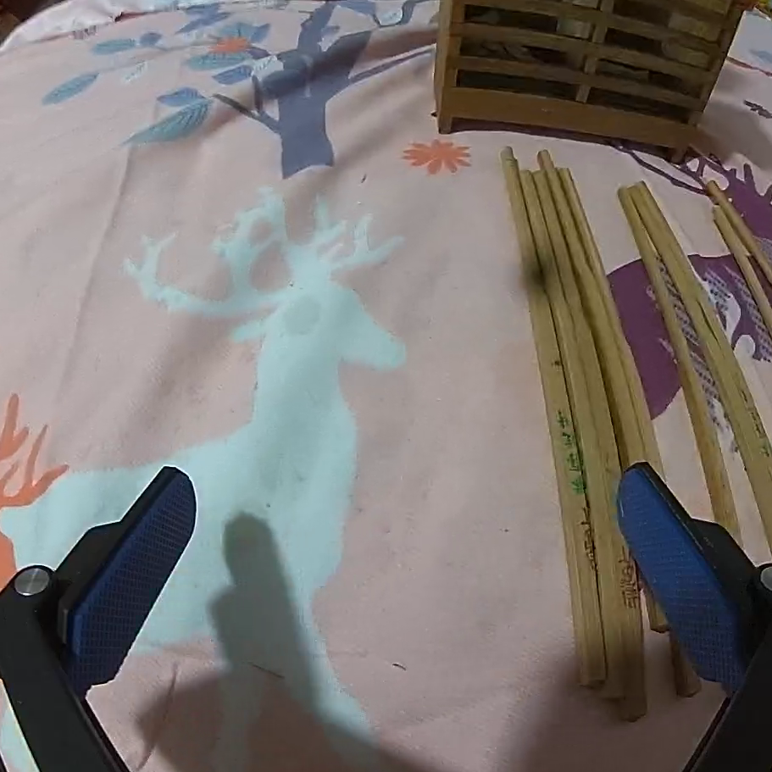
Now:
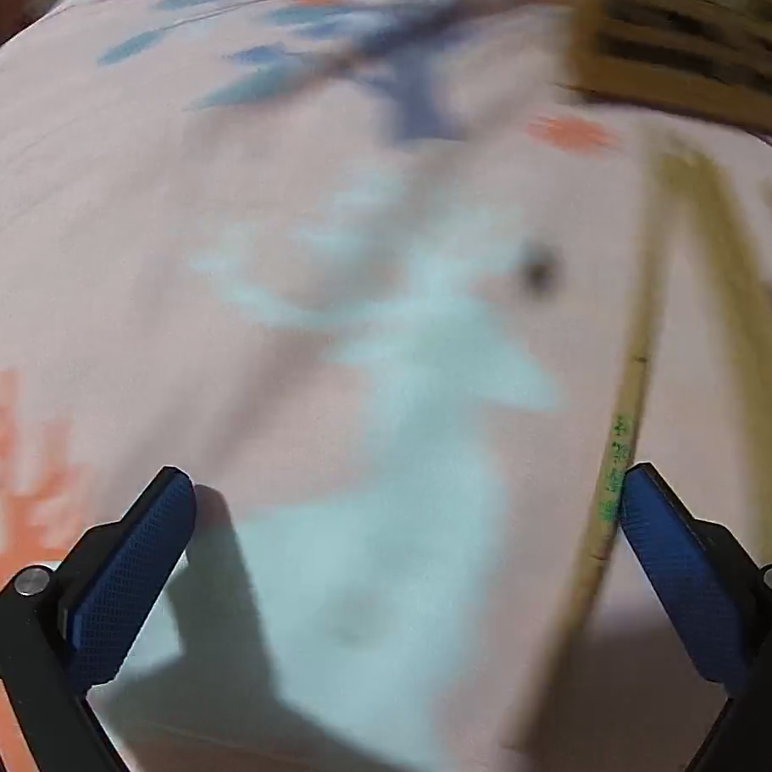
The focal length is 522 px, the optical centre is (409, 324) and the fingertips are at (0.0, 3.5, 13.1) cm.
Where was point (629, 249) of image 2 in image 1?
[486, 250]
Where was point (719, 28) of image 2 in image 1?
[576, 56]
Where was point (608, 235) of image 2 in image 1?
[466, 239]
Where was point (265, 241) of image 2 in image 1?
[181, 252]
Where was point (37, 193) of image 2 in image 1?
out of view
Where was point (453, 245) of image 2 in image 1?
[336, 252]
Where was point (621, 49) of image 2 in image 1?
[479, 81]
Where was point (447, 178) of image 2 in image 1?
[329, 197]
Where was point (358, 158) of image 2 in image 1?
[258, 184]
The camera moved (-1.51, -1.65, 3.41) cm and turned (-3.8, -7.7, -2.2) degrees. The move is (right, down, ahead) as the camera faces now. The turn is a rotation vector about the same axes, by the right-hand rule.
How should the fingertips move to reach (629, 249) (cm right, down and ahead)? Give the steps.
Match in image 1: (486, 250)
Lens distortion: too large to triangulate
Depth by eye ≈ 15.0 cm
Right of the camera ≈ 6.8 cm
Down from the camera ≈ -2.3 cm
From the fingertips = (right, down, depth) - fingertips = (6.8, -2.3, 15.0) - (0.0, 3.5, 13.1) = (6.8, -5.8, 1.9) cm
If I closed now, would that point be between the fingertips? no
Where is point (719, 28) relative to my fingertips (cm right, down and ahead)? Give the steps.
Match in image 1: (576, 56)
Lens distortion: too large to triangulate
Depth by eye ≈ 15.4 cm
Right of the camera ≈ 12.2 cm
Down from the camera ≈ -11.7 cm
From the fingertips = (right, down, depth) - fingertips = (12.2, -11.7, 15.4) - (0.0, 3.5, 13.1) = (12.2, -15.2, 2.3) cm
If I closed now, would that point be between the fingertips? no
